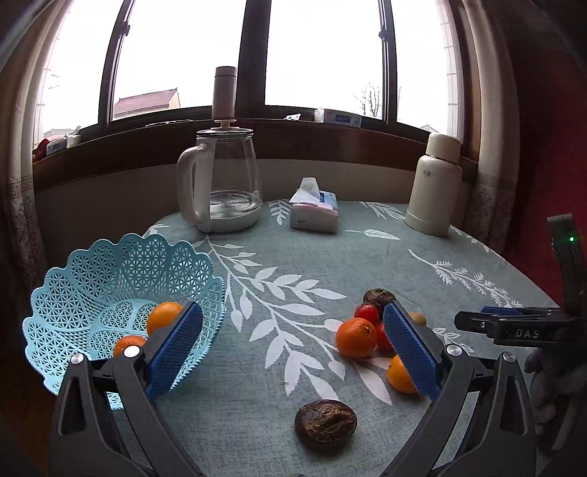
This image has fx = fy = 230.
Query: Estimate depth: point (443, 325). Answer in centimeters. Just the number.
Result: 21.9
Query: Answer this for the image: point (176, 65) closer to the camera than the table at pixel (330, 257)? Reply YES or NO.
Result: NO
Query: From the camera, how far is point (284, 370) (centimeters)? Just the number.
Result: 17.5
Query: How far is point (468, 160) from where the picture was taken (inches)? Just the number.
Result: 29.7
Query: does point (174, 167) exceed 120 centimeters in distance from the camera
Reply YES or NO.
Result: NO
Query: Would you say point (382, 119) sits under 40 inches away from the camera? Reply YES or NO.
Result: YES
